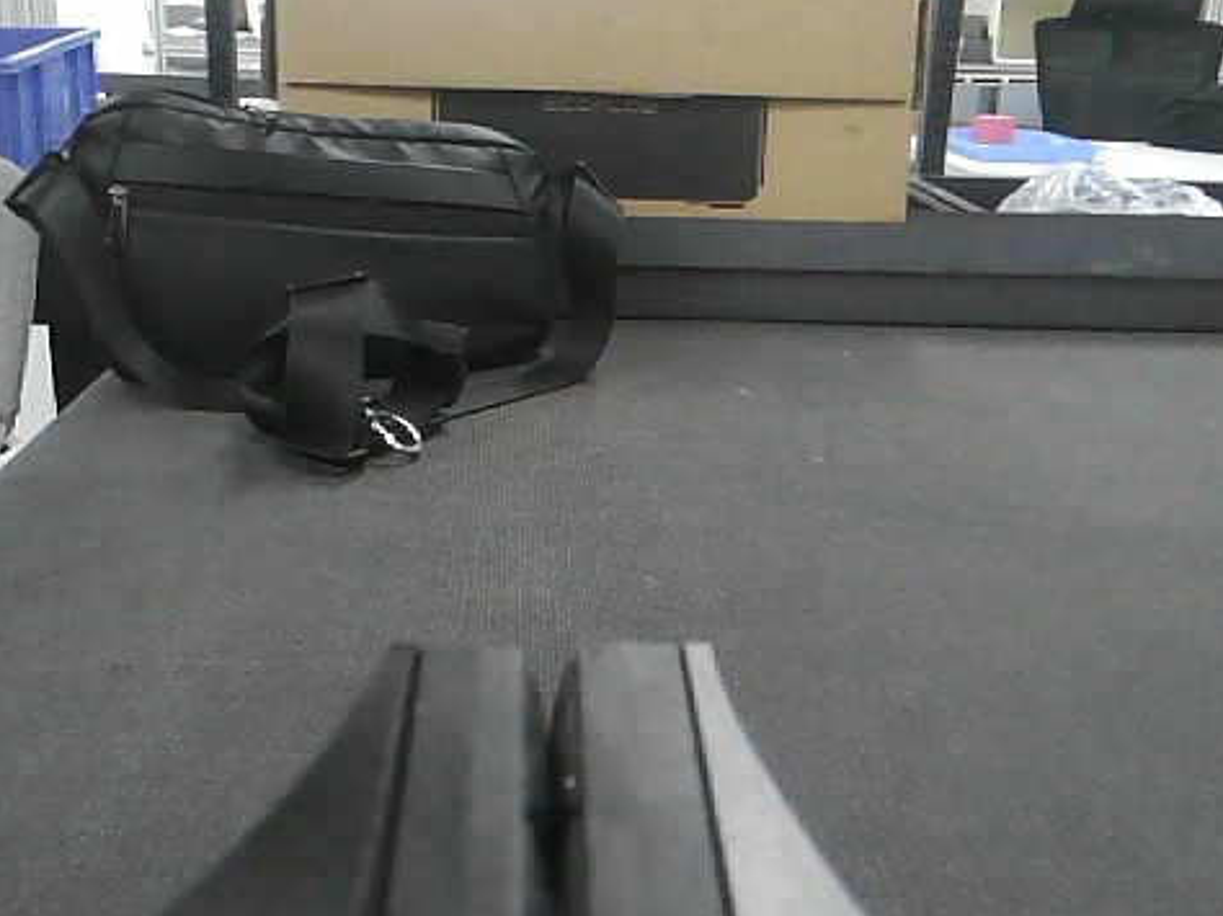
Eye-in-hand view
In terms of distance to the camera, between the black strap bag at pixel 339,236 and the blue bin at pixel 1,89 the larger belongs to the blue bin.
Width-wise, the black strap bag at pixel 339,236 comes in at 33 centimeters.
